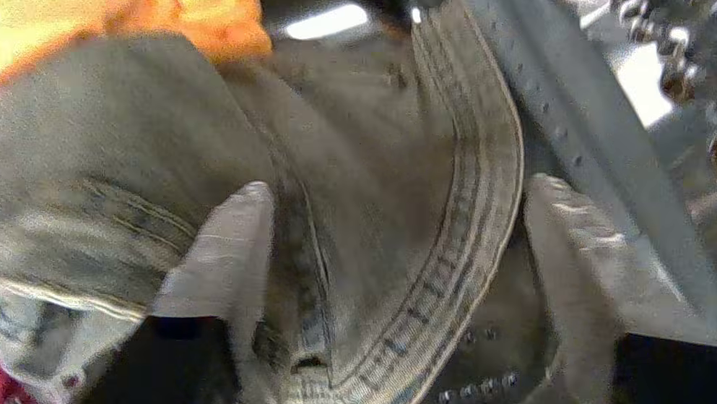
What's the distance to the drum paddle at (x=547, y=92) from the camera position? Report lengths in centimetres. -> 21.8cm
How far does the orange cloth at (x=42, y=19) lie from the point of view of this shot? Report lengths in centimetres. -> 19.2cm
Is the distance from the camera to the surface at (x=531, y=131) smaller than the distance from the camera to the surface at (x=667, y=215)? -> No
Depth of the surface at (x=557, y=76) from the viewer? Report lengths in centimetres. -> 22.4cm
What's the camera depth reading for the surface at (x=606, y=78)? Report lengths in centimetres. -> 21.8cm
